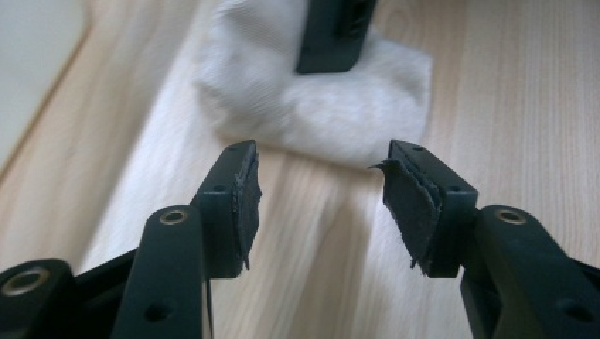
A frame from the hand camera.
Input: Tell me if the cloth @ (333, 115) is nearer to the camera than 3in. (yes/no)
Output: no
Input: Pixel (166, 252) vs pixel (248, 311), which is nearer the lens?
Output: pixel (166, 252)
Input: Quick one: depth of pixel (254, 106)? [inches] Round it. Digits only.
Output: 4
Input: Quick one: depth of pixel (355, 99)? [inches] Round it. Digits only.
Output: 4
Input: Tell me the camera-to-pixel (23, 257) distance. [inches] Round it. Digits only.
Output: 4
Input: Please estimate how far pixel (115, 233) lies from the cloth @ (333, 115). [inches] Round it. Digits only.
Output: 4
